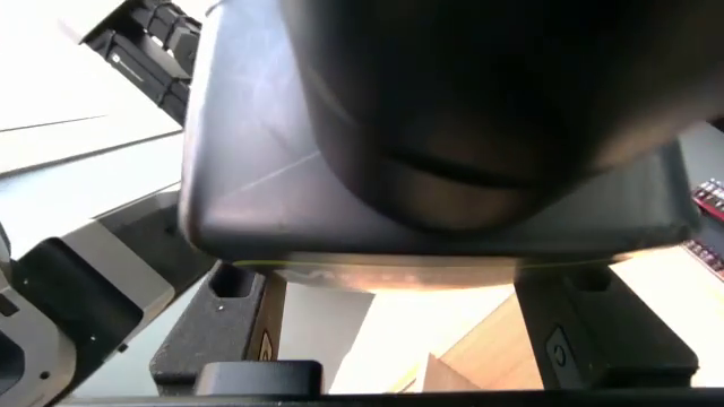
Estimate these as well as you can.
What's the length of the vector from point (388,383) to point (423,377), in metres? 0.148
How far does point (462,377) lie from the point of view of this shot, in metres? 0.758
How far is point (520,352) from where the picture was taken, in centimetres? 69.7
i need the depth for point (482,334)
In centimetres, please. 71.4
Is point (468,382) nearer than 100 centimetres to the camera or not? Yes
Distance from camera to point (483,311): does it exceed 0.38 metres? Yes
